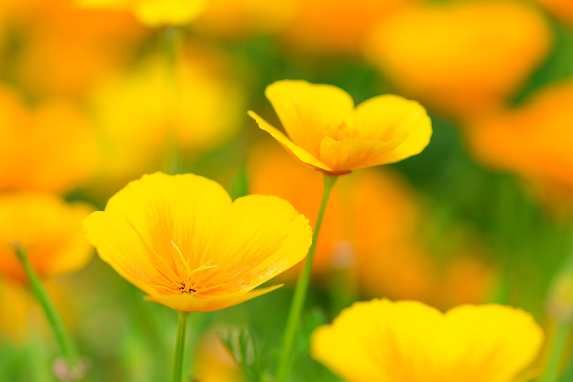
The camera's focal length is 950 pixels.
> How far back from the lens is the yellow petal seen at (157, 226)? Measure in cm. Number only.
23.0
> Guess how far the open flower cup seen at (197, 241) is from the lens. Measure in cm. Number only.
23.1
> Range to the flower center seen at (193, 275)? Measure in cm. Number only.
22.5
